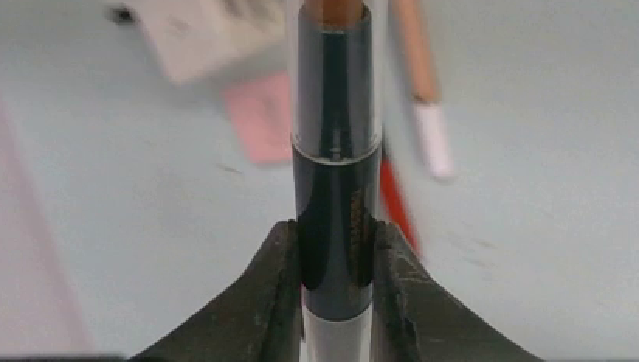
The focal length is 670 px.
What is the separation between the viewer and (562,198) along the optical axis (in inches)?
12.59

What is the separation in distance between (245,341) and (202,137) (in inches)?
15.13

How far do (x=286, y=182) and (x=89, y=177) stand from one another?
22.0 centimetres

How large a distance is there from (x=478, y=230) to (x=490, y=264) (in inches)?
0.84

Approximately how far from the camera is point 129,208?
1.810 feet

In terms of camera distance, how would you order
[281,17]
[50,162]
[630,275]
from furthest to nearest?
[50,162], [281,17], [630,275]

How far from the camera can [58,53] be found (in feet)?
1.679

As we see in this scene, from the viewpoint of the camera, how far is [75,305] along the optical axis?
68.9 cm

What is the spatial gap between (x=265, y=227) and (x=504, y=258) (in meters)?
0.171

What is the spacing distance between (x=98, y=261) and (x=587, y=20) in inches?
19.22

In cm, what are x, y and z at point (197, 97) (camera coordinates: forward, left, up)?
(44.2, 8.0, 5.6)

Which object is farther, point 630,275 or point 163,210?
point 163,210

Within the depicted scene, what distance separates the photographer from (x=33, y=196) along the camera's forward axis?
638 millimetres

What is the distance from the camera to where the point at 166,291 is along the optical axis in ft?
1.881

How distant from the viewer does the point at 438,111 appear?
1.090ft

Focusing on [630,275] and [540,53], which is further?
[630,275]

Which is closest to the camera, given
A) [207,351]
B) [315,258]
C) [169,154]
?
[207,351]

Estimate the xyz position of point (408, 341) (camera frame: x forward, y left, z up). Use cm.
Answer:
(8.2, -1.1, -2.0)

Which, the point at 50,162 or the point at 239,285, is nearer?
the point at 239,285

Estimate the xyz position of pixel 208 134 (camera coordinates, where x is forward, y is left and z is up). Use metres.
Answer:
(0.451, 0.074, 0.032)

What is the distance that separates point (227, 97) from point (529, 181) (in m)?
0.188

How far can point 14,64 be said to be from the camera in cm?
55.6

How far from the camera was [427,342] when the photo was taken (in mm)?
81
